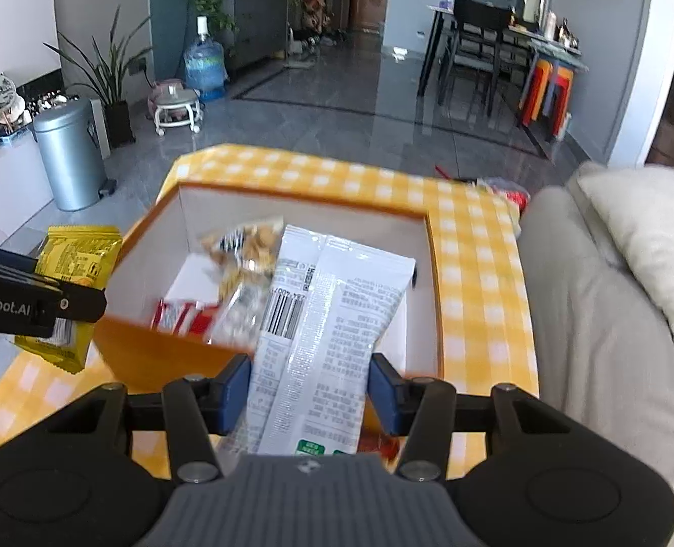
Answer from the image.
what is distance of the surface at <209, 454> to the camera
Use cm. 6.1 centimetres
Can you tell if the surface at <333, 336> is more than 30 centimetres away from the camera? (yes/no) no
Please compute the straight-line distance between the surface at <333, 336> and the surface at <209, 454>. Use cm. 8.4 centimetres
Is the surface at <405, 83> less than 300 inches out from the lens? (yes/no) yes
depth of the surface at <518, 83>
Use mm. 3624 millimetres
